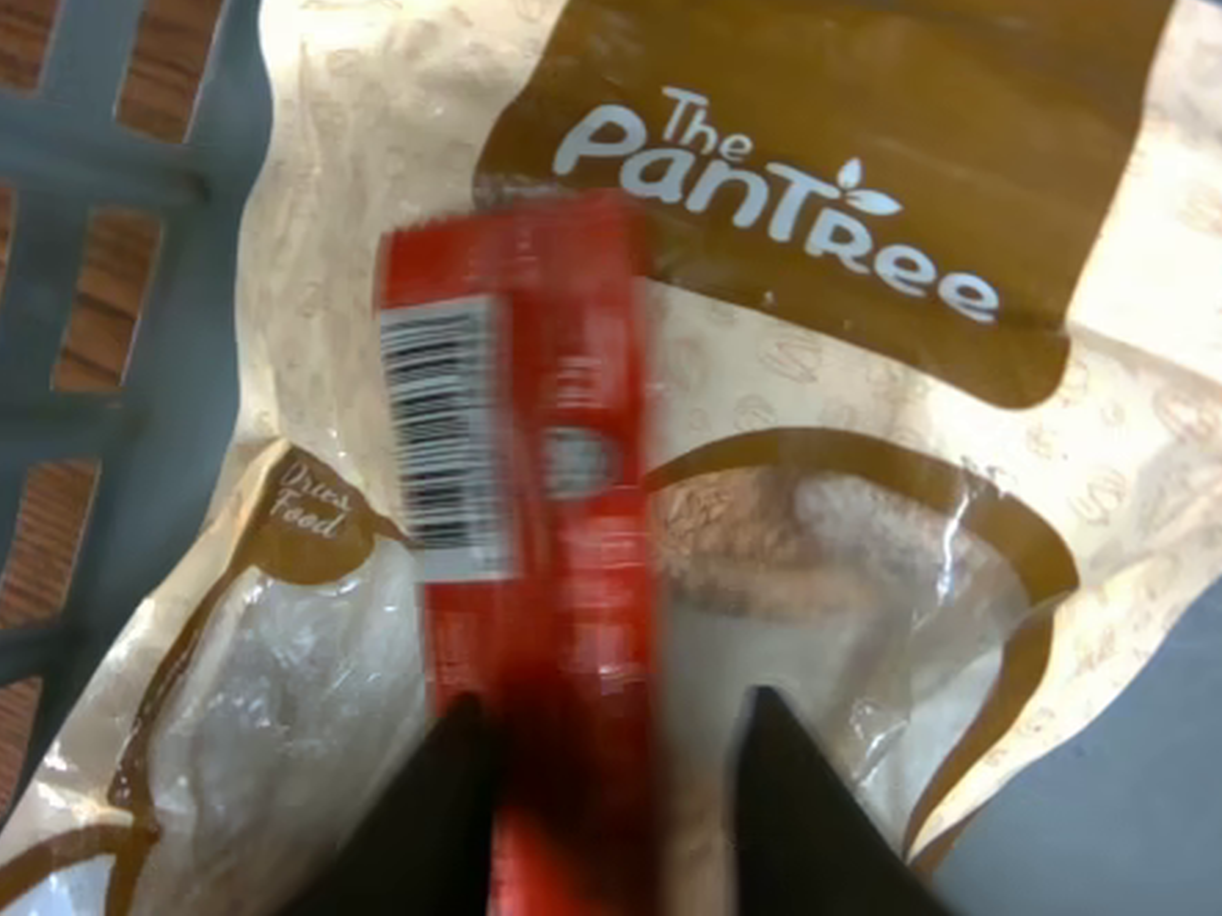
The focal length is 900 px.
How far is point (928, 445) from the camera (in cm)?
10.3
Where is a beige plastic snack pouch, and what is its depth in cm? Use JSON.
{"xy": [1063, 282], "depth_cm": 10.4}
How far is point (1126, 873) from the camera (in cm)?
12.4
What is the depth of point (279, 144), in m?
0.125
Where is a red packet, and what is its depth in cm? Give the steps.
Position in the image: (511, 326)
Edge pixels: (421, 561), (647, 553)
Apparent span = √((647 − 421)² + (561 − 553)²) = 226 px
Actual span ≈ 2.2 cm
Depth = focal length × actual span ÷ apparent span = 900 × 2.2 ÷ 226 = 8.8 cm
